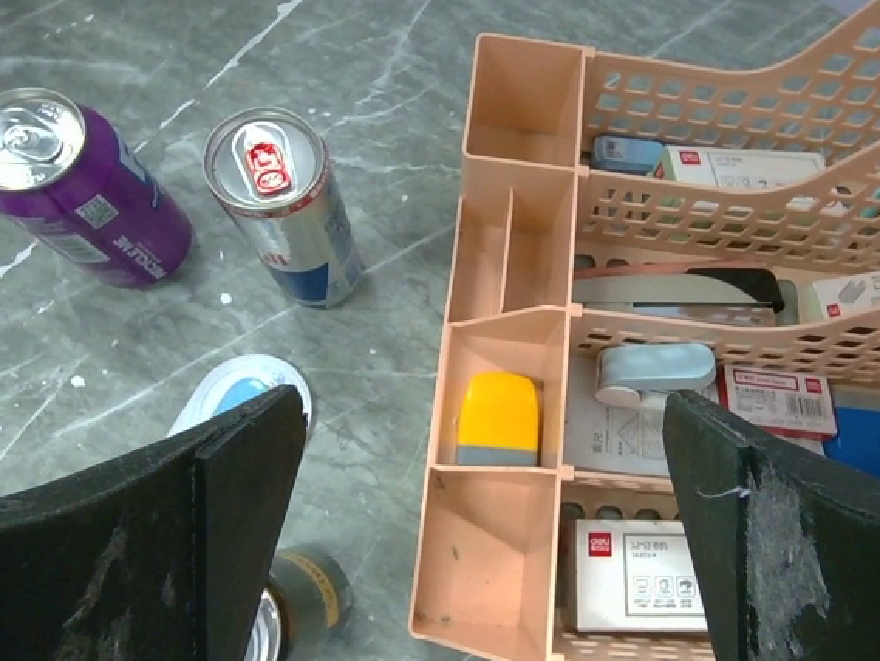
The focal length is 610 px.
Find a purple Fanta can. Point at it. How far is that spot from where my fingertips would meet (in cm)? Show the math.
Where the fingertips would meet: pixel (493, 394), depth: about 14.9 cm
Purple Fanta can: pixel (78, 189), depth: about 27.8 cm
Ahead = object depth - fingertip depth = 27.8 - 14.9 = 12.9 cm
Right of the fingertips: about -19.5 cm
Down from the fingertips: about -8.0 cm
Total distance = sqrt(ahead^2 + right^2 + down^2) = sqrt(12.9^2 + (-19.5)^2 + (-8.0)^2) = 24.7 cm
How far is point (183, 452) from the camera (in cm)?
9.5
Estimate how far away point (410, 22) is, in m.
0.45
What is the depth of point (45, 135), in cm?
27.6
